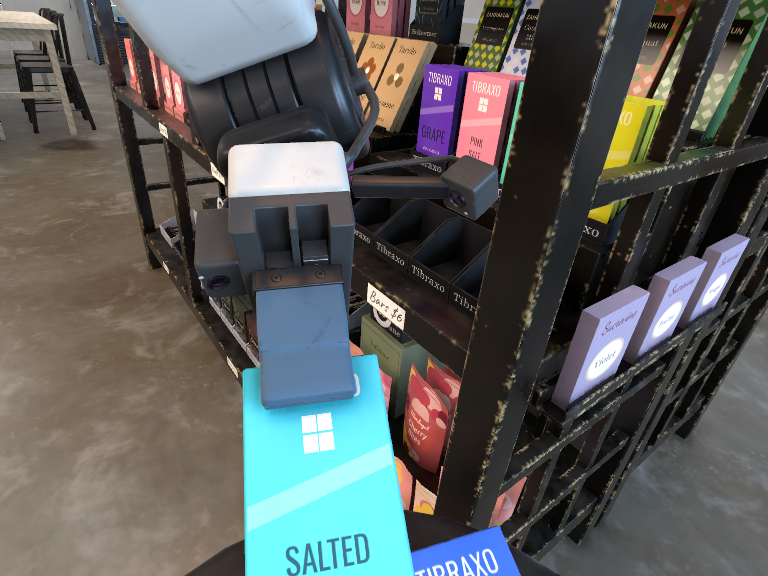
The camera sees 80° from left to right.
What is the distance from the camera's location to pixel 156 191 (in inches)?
102.69

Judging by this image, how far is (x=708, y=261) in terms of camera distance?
21.36 inches

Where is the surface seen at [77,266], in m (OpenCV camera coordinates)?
(-1.232, -0.086, 1.840)

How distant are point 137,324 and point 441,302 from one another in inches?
54.30

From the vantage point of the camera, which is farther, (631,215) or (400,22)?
(400,22)

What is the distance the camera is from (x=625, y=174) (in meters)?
0.36

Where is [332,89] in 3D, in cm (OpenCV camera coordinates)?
(-2.8, -11.0, 25.3)

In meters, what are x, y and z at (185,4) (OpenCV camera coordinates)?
(-0.090, -0.128, 0.207)

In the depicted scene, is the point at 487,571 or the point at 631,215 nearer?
the point at 487,571

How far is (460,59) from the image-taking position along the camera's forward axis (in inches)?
30.31

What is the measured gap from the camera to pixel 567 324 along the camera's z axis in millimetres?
482

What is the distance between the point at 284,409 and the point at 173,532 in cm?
97.2

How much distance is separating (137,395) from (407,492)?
89.6 centimetres

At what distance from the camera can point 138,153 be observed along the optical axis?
1.64 metres

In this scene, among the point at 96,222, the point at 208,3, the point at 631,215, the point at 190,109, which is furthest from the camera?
the point at 96,222

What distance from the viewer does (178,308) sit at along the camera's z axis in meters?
1.64

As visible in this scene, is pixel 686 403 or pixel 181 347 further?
pixel 181 347

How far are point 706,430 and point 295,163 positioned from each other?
154.1cm

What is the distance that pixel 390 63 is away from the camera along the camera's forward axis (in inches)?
30.87

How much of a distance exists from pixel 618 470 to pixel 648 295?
584 millimetres

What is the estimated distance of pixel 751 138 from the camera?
1.789 ft

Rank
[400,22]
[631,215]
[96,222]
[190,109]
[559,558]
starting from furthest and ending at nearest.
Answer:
[96,222]
[559,558]
[400,22]
[631,215]
[190,109]

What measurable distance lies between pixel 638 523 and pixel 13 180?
3302mm
